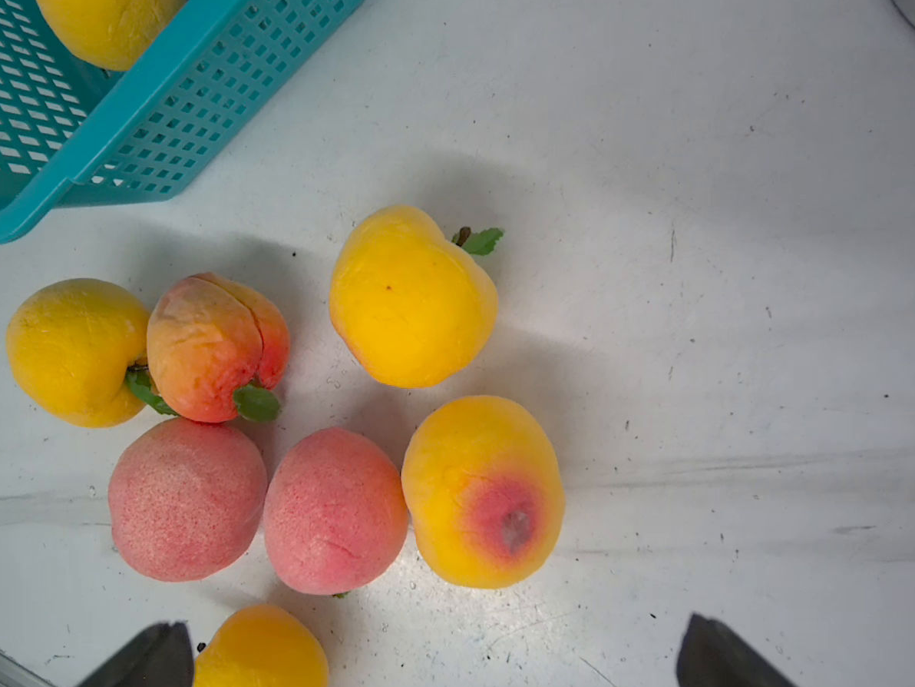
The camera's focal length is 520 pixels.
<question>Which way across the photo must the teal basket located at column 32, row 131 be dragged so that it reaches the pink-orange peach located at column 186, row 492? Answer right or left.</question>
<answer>right</answer>
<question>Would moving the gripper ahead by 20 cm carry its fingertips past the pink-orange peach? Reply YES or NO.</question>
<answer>YES</answer>
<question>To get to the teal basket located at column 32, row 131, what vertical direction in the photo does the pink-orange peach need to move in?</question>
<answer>up</answer>
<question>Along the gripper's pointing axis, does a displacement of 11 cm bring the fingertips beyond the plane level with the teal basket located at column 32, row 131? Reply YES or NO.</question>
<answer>NO</answer>
